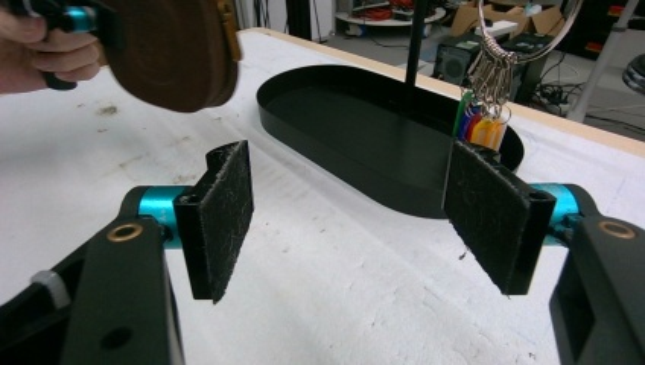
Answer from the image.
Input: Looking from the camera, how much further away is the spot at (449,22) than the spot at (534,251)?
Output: 109.4 inches.
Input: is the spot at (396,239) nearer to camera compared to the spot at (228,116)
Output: Yes.
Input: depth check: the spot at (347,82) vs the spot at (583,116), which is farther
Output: The spot at (583,116).
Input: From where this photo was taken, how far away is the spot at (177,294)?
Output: 8.5 inches.
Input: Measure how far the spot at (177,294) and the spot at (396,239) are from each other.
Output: 6.1 inches.
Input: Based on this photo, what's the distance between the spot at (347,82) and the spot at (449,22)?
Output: 115.2 inches.
